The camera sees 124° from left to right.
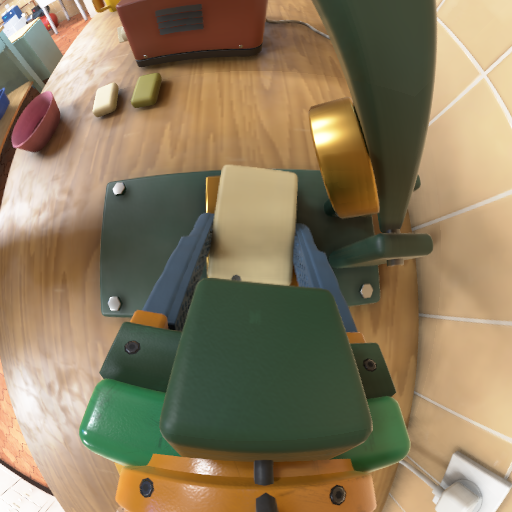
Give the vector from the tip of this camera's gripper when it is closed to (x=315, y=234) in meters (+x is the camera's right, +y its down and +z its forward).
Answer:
(0.053, 0.001, 0.031)

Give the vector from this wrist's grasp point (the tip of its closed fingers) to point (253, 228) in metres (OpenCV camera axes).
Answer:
(0.000, 0.002, -0.019)

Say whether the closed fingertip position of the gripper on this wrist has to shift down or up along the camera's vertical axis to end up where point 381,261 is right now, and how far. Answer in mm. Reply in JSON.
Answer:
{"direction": "down", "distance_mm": 23}

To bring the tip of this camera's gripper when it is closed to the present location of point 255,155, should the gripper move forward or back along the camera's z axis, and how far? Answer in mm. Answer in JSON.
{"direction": "forward", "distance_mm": 58}

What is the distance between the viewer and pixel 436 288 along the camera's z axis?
0.194 metres

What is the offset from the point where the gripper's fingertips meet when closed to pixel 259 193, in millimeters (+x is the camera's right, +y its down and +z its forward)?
(4, -22, -16)

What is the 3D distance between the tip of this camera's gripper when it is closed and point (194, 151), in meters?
0.120

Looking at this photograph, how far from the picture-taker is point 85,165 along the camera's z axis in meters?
0.211

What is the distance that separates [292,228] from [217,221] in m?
0.048

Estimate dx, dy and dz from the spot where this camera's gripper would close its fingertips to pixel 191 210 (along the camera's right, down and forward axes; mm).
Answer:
(-53, -19, 25)

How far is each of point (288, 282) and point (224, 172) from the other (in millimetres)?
85

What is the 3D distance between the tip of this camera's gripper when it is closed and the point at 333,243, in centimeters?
7.7

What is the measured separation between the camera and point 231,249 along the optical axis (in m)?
0.146

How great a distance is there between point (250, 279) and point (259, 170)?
74 millimetres

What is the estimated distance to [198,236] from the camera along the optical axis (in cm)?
12.9

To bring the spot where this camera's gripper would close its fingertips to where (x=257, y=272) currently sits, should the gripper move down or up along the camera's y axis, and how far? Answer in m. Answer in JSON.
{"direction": "down", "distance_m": 0.030}

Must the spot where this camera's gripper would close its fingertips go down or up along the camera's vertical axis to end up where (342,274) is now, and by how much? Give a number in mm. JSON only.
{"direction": "down", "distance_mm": 36}

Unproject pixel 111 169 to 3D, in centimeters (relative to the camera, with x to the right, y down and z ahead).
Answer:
(-15.8, -9.5, 21.3)

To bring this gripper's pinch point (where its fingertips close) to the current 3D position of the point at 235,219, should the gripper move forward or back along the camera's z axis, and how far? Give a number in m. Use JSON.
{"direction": "back", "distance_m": 0.019}

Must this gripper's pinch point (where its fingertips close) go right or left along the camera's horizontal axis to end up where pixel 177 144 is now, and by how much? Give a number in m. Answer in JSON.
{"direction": "left", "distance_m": 0.081}
